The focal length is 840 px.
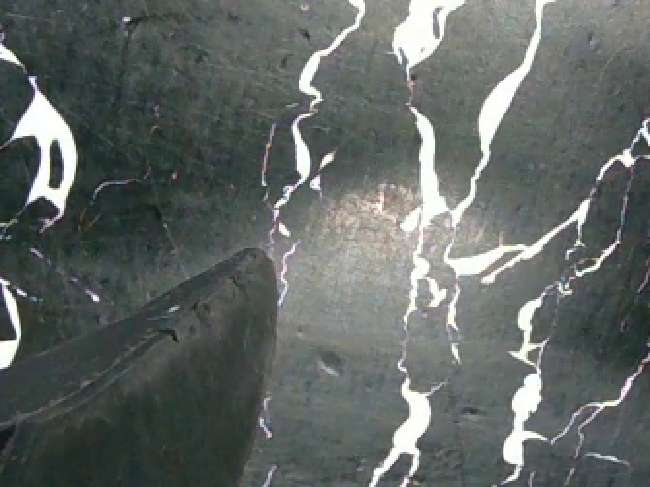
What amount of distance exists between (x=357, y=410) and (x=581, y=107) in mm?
101

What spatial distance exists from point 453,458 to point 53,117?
0.138 m

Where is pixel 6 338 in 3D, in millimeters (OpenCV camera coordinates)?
(-70, 21, 211)

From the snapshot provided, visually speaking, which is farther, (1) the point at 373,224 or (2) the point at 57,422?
(1) the point at 373,224

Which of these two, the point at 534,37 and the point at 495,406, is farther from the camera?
the point at 495,406

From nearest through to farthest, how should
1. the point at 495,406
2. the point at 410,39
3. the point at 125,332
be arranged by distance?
the point at 125,332 → the point at 410,39 → the point at 495,406

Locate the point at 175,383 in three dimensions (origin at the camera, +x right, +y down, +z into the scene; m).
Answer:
(-0.018, 0.017, 0.111)

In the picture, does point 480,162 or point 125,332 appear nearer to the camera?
point 125,332

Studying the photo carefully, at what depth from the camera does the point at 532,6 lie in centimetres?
20.2

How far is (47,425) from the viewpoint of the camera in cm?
8.5

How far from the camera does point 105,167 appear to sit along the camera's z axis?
0.201 meters

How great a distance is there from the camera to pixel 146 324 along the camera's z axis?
0.115 metres

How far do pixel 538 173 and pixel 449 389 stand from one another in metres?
0.065

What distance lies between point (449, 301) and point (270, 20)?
86 millimetres

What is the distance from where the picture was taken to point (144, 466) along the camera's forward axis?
0.104 m

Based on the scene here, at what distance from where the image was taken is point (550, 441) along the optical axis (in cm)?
24.6

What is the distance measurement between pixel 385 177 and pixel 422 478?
90mm

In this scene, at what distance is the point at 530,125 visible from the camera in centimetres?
21.2

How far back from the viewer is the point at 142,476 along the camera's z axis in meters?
0.104

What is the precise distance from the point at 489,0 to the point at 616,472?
15.1 centimetres

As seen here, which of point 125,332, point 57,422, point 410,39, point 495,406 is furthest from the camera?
point 495,406

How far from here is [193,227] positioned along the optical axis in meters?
0.209

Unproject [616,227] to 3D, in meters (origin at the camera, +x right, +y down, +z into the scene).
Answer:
(0.082, -0.004, 0.226)
